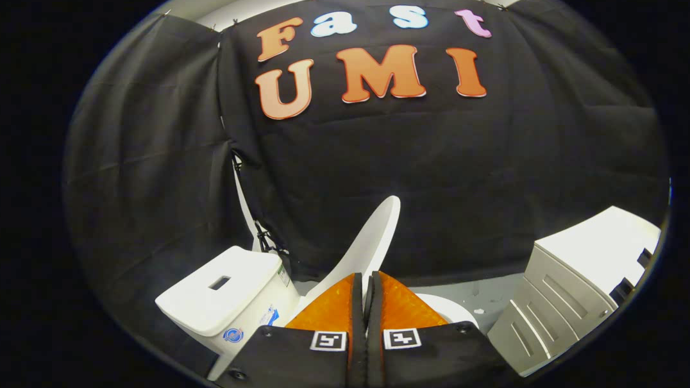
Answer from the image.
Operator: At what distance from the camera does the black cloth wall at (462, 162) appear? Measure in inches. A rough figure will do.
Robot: The black cloth wall at (462, 162) has a depth from the camera of 37 in.
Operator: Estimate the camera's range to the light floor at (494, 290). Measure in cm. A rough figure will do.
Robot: In this image, the depth of the light floor at (494, 290) is roughly 97 cm.
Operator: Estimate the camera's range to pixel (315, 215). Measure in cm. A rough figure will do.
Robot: The camera sees pixel (315, 215) at a depth of 126 cm.
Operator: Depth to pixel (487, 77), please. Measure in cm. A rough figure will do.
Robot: The z-distance from the camera to pixel (487, 77) is 76 cm.
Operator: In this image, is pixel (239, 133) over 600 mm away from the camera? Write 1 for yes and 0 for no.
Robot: 1
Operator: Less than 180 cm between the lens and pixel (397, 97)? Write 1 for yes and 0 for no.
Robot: 1
